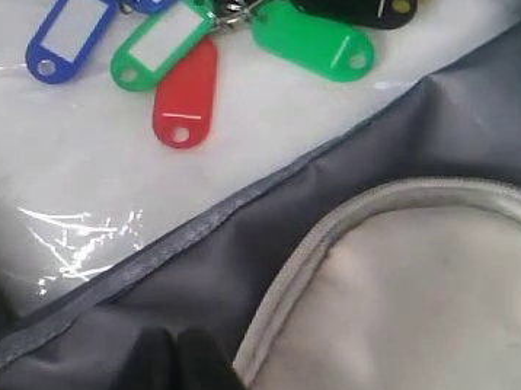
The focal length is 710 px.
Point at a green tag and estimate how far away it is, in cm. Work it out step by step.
Pixel: (329, 47)
Opposite edges: (256, 17), (371, 66)
Apparent span = √((371 - 256)² + (66 - 17)²) = 125 px
Actual span ≈ 4.5 cm
Depth = focal length × actual span / apparent span = 710 × 4.5 / 125 = 25.6 cm
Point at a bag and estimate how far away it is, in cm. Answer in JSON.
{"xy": [409, 287], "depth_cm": 20.9}
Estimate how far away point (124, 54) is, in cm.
26.9
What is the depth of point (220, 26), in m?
0.266
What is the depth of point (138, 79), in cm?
26.6
